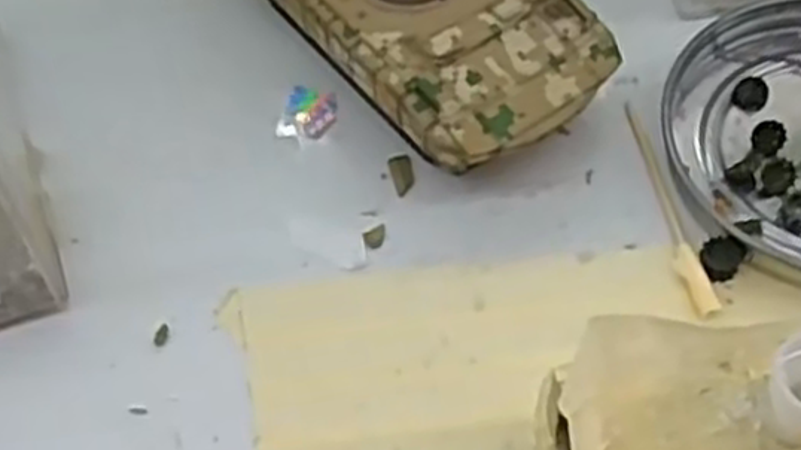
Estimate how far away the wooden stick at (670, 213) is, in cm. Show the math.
Edges: (623, 107), (713, 315)
Real size ≈ 5.0 cm
Size in the image = √((713 - 623)² + (315 - 107)²) = 227 px
Focal length ≈ 1130 px
Distance from the camera = focal length × real size / size in the image = 1130 × 5.0 / 227 = 24.9 cm
